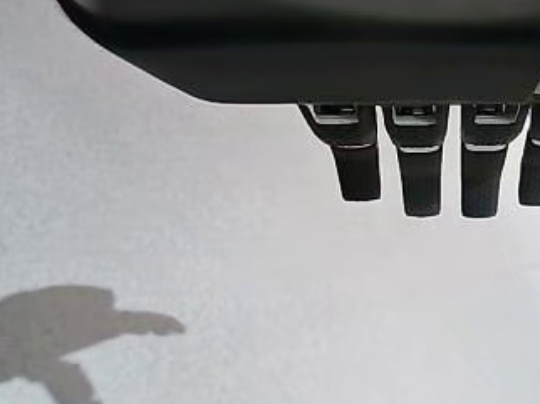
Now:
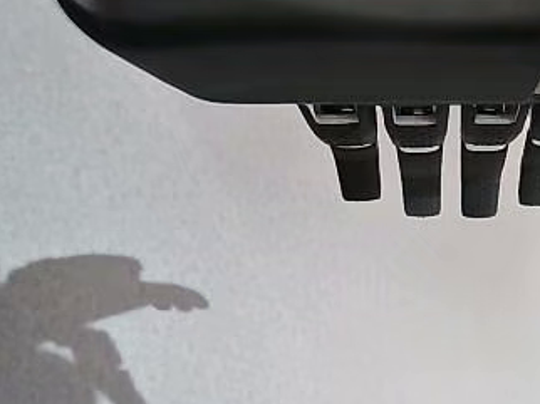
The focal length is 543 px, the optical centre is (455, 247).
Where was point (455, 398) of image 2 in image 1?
[384, 278]
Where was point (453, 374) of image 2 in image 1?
[377, 257]
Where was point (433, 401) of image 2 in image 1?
[363, 286]
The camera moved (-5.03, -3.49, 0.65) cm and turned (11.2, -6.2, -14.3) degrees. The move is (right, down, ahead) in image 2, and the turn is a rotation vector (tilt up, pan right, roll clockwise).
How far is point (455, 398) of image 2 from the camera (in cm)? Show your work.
Match in image 1: (384, 278)
Lens distortion: small
Without the rotation = (384, 278) rotated by (-11.2, 6.2, 14.3) degrees = (423, 374)
Disparity in x = 423 − 455 = -32 px
Pixels from centre = 423 − 455 = -32 px
Depth = (focal length × move right − pixels from centre × move ahead) ÷ disparity = (543 × (-5.03) − (-32) × 0.65) ÷ (-32) = (-2731.29 − (-20.8)) ÷ (-32) = -2710.49 ÷ (-32) = 84.7 cm
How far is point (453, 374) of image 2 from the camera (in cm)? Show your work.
Match in image 1: (377, 257)
Lens distortion: small
Without the rotation = (377, 257) rotated by (-11.2, 6.2, 14.3) degrees = (422, 351)
Disparity in x = 422 − 453 = -31 px
Pixels from centre = 422 − 455 = -33 px
Depth = (focal length × move right − pixels from centre × move ahead) ÷ disparity = (543 × (-5.03) − (-33) × 0.65) ÷ (-31) = (-2731.29 − (-21.45)) ÷ (-31) = -2709.84 ÷ (-31) = 87.4 cm
